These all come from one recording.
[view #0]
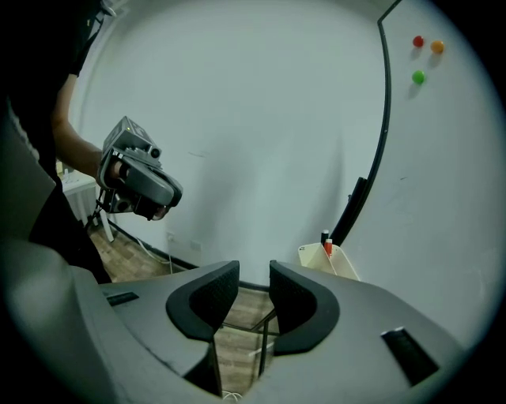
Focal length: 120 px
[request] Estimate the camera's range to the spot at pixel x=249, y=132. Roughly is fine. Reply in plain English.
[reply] Close to 58 cm.
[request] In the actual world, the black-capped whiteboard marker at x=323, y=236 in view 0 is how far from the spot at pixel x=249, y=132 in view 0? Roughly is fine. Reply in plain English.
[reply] approx 58 cm
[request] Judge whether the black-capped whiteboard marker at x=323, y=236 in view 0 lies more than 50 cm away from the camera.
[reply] no
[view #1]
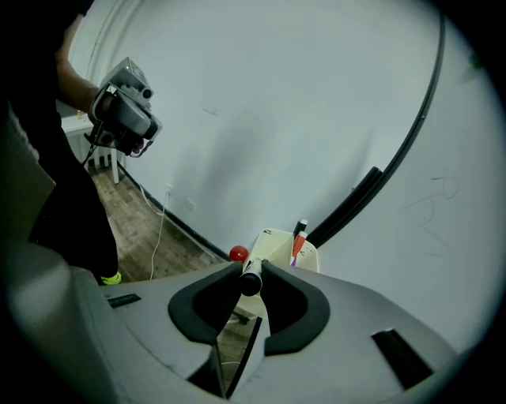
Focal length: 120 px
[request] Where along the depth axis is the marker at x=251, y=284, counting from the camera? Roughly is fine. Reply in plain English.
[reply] I'd say 10 cm.
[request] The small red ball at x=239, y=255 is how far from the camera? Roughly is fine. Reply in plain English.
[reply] I'd estimate 17 cm.
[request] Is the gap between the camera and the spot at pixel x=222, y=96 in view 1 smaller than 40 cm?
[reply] no
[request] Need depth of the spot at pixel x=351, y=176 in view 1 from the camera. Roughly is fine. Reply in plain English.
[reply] 49 cm from the camera.
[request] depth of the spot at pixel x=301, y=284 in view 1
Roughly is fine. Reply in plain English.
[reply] Roughly 6 cm from the viewpoint.
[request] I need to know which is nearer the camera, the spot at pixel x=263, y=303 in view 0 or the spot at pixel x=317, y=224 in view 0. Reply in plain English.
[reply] Looks like the spot at pixel x=317, y=224 in view 0.
